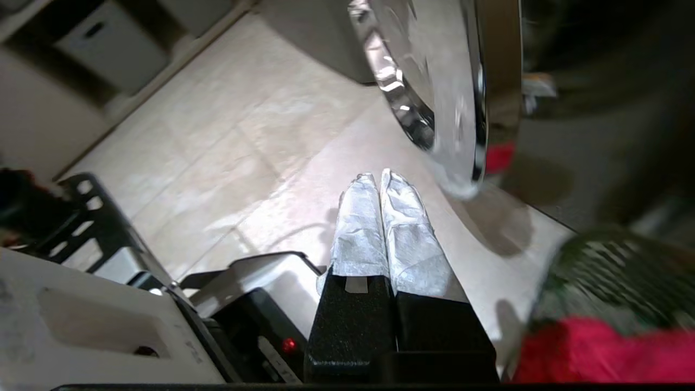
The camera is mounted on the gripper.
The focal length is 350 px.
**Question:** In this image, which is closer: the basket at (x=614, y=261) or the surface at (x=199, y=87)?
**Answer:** basket at (x=614, y=261)

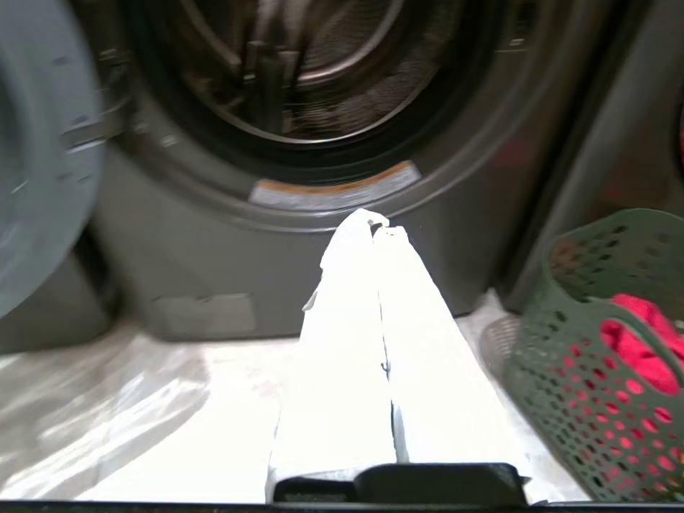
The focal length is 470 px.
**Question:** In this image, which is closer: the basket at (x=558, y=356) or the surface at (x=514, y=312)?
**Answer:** basket at (x=558, y=356)

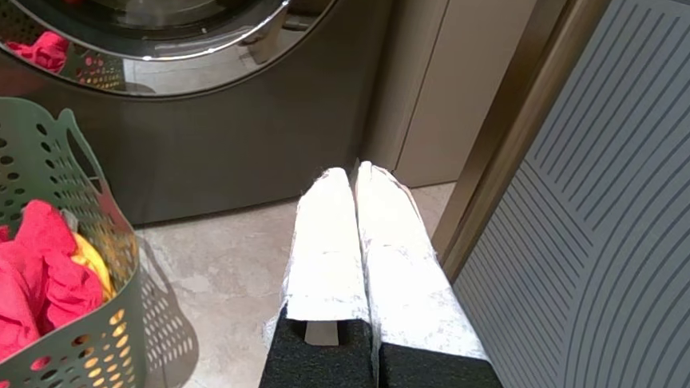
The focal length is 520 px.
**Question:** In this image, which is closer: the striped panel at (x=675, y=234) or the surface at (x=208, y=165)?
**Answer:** striped panel at (x=675, y=234)

